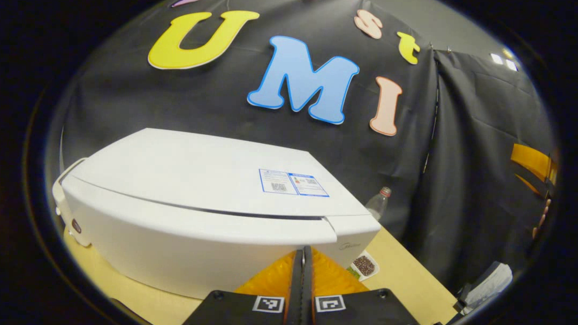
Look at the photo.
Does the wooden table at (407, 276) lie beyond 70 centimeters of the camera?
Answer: no
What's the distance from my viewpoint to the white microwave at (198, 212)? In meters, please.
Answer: 0.131 meters
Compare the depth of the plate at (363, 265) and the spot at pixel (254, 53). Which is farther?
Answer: the spot at pixel (254, 53)
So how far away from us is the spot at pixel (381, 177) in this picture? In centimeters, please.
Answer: 70.7 centimeters
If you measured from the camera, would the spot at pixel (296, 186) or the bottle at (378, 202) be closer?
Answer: the spot at pixel (296, 186)
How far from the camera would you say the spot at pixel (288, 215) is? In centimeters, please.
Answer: 16.3 centimeters
